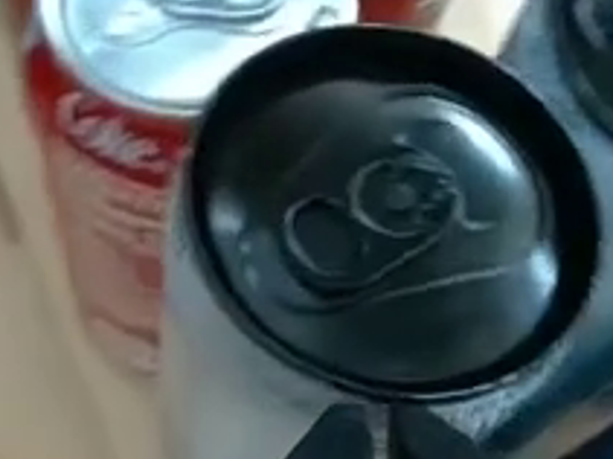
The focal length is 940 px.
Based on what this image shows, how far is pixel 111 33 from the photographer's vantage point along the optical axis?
0.542 feet

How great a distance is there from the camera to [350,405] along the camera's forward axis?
103 mm

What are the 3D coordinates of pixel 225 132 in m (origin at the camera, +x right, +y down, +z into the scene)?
(-0.010, -0.012, 0.120)

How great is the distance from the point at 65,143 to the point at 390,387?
9.0 centimetres

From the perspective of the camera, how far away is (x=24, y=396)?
0.30m

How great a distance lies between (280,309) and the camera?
0.11 metres

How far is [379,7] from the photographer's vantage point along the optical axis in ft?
0.85

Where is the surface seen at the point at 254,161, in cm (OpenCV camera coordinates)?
(-0.7, -0.8, 12.0)

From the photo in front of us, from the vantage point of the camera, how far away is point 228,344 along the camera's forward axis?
0.11 metres

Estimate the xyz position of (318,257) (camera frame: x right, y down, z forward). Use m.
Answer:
(0.001, 0.004, 0.116)

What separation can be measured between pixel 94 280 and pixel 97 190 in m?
0.04

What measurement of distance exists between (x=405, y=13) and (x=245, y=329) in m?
0.17

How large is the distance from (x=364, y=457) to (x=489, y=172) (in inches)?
1.95

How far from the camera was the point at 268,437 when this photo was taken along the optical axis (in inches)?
4.93

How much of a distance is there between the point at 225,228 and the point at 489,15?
0.27 metres

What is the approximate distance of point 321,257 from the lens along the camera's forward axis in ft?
0.38

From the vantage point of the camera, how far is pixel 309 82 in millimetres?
125
